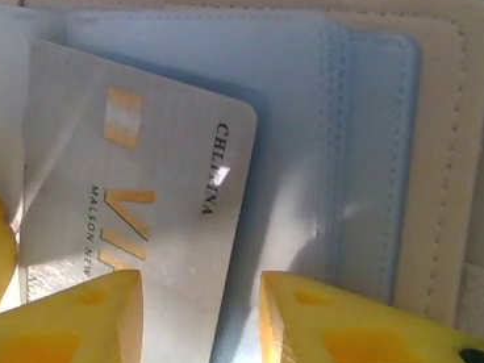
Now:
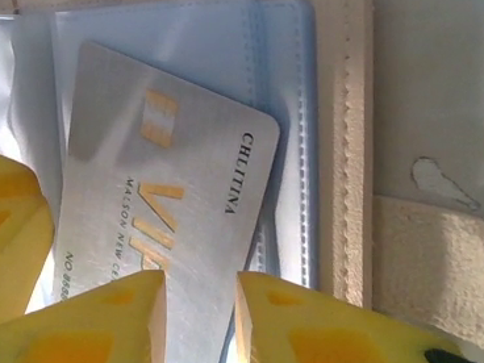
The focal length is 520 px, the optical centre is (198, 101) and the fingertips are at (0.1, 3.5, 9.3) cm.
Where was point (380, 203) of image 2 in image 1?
[466, 271]
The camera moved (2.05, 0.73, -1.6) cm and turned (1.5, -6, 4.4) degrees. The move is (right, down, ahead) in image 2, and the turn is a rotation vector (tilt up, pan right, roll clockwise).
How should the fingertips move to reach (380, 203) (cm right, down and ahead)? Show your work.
Same point in image 1: (466, 271)
Lens distortion: small
Corrected for the turn = (466, 271) rotated by (-1.5, 6, -4.4) degrees = (556, 273)
Shift in x = 556 - 380 = 176 px
Pixels from centre = 556 - 198 = 358 px
Depth = (focal length × move right - pixels from centre × move ahead) / shift = (520 × 2.05 - 358 × (-1.6)) / 176 = (1066 - (-572.8)) / 176 = 1638.8 / 176 = 9.3 cm
Right of the camera = (x - centre x) × depth / focal length = (380 - 198) × 9.3 / 520 = 3.3 cm
Down from the camera = (y - centre y) × depth / focal length = (203 - 101) × 9.3 / 520 = 1.8 cm
From the fingertips = (right, down, depth) - fingertips = (3.3, 1.8, 9.3) - (0.1, 3.5, 9.3) = (3.2, -1.7, 0.0) cm
Between the fingers? maybe
